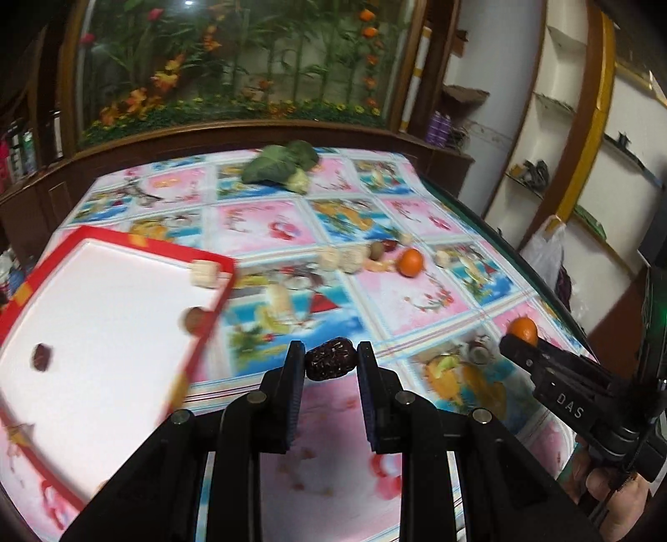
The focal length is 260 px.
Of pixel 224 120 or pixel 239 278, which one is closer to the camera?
pixel 239 278

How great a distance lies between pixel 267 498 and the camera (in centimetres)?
11.1

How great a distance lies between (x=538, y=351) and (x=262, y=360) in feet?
0.67

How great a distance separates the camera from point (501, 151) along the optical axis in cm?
113.1

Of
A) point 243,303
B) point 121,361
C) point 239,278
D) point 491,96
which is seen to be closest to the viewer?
point 121,361

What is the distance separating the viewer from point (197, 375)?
164 mm

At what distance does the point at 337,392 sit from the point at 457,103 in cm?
171.9

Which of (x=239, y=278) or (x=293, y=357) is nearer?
(x=293, y=357)

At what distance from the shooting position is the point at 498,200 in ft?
3.56

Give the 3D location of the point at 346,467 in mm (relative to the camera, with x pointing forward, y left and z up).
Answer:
(135, -10, -119)

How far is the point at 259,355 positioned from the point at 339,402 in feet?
0.23

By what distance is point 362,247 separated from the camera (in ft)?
0.96

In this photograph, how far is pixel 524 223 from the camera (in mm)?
1088

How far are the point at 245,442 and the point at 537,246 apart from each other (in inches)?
44.96

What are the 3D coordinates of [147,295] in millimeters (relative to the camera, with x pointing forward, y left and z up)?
(196, 171, -12)

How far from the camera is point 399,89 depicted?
105.0 centimetres

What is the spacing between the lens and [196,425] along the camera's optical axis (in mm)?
63
